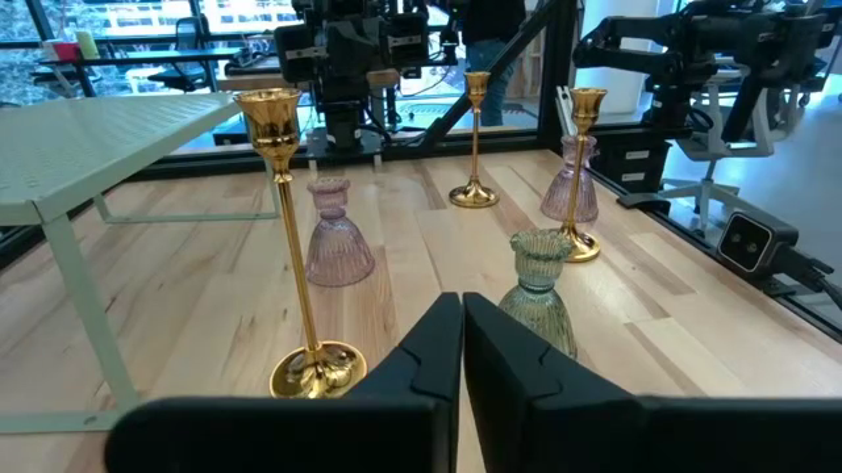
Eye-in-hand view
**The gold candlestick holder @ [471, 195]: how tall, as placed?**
Roughly 6.2 inches

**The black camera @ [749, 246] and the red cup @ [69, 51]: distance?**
Roughly 191.6 inches

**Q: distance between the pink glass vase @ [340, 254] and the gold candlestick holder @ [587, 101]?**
Roughly 10.5 inches

